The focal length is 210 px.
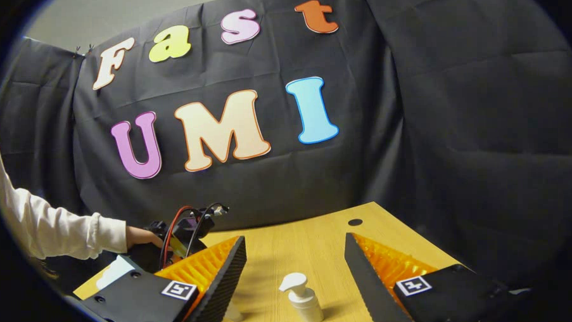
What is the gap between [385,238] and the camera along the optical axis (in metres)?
0.552

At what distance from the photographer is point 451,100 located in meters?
0.534

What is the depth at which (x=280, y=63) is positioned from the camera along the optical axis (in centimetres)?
79.3

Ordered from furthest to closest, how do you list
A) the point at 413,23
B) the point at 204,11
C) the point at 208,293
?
the point at 204,11 > the point at 413,23 > the point at 208,293

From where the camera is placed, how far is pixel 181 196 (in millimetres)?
791

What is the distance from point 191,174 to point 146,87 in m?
0.523

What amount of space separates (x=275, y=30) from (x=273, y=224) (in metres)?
1.025

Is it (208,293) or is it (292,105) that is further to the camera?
(292,105)

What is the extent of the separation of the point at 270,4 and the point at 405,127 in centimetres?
100.9

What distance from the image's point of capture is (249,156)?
79.4cm

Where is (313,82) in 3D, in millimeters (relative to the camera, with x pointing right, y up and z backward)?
(114, 379, -793)

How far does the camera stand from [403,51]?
69.7 cm

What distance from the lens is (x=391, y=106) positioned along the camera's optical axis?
0.819 metres

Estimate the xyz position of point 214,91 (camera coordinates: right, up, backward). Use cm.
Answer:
(-30.9, 33.0, -77.8)

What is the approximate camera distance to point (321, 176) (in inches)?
32.32

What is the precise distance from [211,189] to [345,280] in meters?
0.631

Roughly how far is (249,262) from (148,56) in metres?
1.133

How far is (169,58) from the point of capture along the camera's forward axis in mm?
744

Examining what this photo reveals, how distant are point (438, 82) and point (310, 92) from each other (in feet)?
1.792

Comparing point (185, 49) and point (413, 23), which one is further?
point (185, 49)

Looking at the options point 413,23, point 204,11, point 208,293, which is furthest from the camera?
point 204,11

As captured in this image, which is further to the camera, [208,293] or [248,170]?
[248,170]

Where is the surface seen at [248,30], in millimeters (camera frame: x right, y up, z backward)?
(-192, 715, -779)
